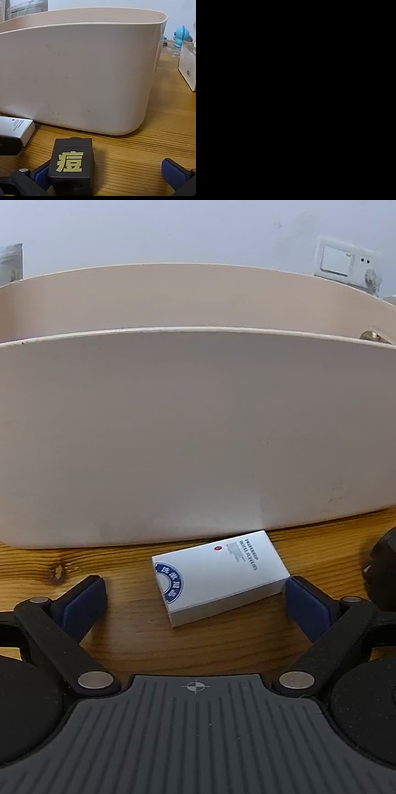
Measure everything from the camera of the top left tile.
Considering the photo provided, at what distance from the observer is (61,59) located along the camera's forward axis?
13.2 cm

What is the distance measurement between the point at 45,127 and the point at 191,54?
264 mm

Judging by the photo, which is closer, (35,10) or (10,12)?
(10,12)

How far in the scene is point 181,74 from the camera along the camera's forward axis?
319mm

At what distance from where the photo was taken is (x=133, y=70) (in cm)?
13.0

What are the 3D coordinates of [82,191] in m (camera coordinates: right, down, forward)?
(-0.012, 0.067, 0.113)

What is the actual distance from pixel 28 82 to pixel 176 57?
0.368 meters

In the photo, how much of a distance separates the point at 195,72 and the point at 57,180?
257mm

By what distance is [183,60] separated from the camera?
312 mm

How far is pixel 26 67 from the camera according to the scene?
0.482ft

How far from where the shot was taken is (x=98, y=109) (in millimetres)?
155

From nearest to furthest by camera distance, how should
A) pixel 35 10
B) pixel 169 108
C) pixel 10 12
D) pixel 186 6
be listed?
1. pixel 169 108
2. pixel 10 12
3. pixel 35 10
4. pixel 186 6

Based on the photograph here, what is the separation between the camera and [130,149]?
172mm

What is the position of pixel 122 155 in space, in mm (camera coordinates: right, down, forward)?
(24, 57, 166)

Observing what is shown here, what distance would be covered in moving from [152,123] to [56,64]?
134 millimetres

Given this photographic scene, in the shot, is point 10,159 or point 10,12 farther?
point 10,12

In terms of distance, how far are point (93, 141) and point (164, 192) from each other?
0.090 m

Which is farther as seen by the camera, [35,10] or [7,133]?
[35,10]

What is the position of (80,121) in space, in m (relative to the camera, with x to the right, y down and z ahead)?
(-0.017, 0.023, 0.173)

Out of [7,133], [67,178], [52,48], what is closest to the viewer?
[67,178]

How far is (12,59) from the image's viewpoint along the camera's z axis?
14.6cm

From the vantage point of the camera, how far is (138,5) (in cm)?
53.2
